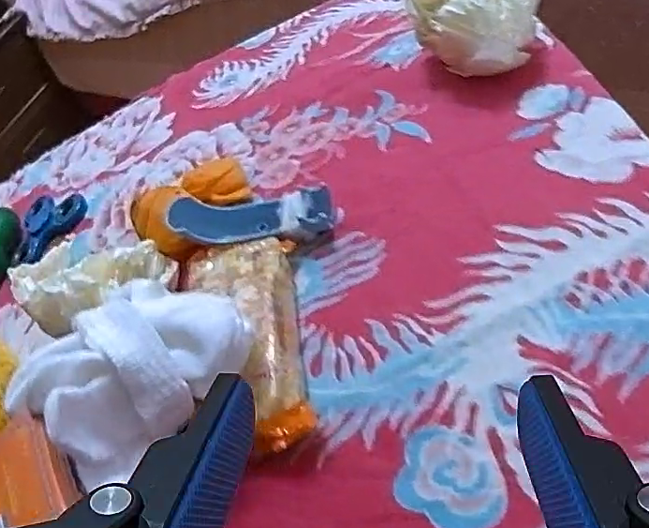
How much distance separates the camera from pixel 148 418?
166 millimetres

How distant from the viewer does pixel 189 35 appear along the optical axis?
102.3cm

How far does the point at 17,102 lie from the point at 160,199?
5.068 ft

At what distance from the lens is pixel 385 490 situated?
0.170 m

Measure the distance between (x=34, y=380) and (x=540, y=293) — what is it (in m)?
0.163

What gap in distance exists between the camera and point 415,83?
0.946 feet

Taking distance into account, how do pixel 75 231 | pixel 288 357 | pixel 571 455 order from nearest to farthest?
pixel 571 455 → pixel 288 357 → pixel 75 231

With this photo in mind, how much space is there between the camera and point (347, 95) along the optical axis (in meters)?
0.307

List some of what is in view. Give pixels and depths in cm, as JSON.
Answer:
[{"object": "white wad", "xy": [133, 365], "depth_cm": 16.3}, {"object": "orange packet", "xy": [16, 473], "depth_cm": 14.4}, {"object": "orange snack wrapper", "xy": [264, 337], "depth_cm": 20.0}]

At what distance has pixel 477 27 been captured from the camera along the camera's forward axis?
0.789 ft

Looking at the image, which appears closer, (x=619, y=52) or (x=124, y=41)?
(x=619, y=52)

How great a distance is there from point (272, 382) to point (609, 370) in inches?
4.22

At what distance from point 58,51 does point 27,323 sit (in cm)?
136.1

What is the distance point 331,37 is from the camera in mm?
360

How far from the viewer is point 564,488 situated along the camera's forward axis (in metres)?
0.083

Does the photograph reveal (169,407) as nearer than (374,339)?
Yes

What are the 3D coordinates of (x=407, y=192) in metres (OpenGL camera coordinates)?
(0.035, 0.030, -0.242)

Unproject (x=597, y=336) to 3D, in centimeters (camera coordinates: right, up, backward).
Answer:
(8.5, -2.3, -16.6)
